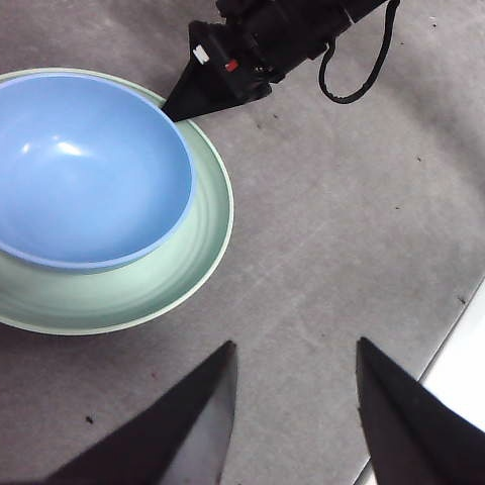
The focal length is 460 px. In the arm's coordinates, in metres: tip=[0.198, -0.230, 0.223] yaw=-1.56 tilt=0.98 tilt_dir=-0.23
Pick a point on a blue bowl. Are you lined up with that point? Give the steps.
Blue bowl: at (81, 176)
Where the gripper would land, going straight down: (192, 463)
Offset right in the picture ≈ -0.102 m
Offset up in the picture ≈ 0.175 m
Picture right, in the arm's axes = (cos(yaw), sin(yaw)) = (cos(-1.56), sin(-1.56)) = (0.011, -1.000)
Picture up, in the arm's axes = (-sin(yaw), cos(yaw)) = (1.000, 0.011)
Move = offset right × picture right + offset up × picture up = -0.102 × (0.011, -1.000) + 0.175 × (1.000, 0.011) = (0.174, 0.104) m
Target = tip + move = (0.198, -0.230) + (0.174, 0.104) = (0.372, -0.126) m
Length of the move = √(0.174² + 0.104²) = 0.203 m
Lined up (within 0.02 m)? 0.203 ≥ 0.02, so no
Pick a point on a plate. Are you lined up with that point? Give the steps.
Plate: at (22, 295)
Where the gripper would land, going straight down: (192, 463)
Offset right in the picture ≈ -0.113 m
Offset up in the picture ≈ 0.082 m
Picture right, in the arm's axes = (cos(yaw), sin(yaw)) = (cos(-1.56), sin(-1.56)) = (0.011, -1.000)
Picture up, in the arm's axes = (-sin(yaw), cos(yaw)) = (1.000, 0.011)
Move = offset right × picture right + offset up × picture up = -0.113 × (0.011, -1.000) + 0.082 × (1.000, 0.011) = (0.081, 0.114) m
Target = tip + move = (0.198, -0.230) + (0.081, 0.114) = (0.279, -0.116) m
Length of the move = √(0.081² + 0.114²) = 0.140 m
Lined up (within 0.02 m)? 0.140 ≥ 0.02, so no
